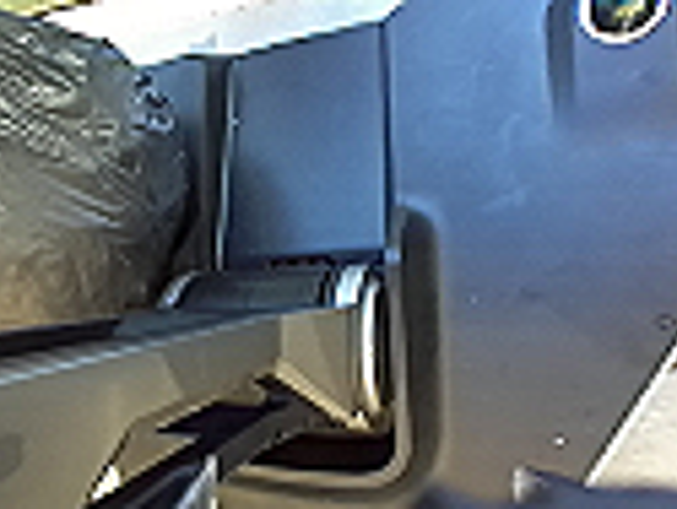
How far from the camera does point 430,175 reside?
41.3 cm

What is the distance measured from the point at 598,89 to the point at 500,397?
242 millimetres

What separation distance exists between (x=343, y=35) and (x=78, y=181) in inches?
11.91

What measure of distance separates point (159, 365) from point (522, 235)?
0.306 metres

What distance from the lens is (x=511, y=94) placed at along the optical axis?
402 mm

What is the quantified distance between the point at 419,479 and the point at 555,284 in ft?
0.589

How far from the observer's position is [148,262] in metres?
0.403

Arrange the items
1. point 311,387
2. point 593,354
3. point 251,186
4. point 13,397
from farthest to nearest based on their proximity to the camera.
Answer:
1. point 251,186
2. point 593,354
3. point 311,387
4. point 13,397

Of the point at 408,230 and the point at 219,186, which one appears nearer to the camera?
the point at 408,230

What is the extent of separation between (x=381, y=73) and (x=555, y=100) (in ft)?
0.509

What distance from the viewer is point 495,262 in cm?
39.0

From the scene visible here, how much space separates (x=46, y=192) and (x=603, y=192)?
392mm

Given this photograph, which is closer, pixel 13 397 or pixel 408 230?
pixel 13 397

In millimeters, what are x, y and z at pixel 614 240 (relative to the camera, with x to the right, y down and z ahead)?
(198, -10, 371)

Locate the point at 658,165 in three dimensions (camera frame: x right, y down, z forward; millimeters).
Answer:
(226, -64, 367)

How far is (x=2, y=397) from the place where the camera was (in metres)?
0.111

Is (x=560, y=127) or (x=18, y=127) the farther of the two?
(x=560, y=127)

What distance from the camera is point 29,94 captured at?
12.18 inches

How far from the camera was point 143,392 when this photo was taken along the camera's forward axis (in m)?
0.157

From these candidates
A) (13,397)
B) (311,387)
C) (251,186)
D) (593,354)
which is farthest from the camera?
(251,186)

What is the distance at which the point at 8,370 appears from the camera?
4.61 inches

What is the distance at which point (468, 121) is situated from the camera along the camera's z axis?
1.347 ft

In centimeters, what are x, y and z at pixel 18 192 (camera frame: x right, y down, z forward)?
(-20.2, -4.0, 29.2)
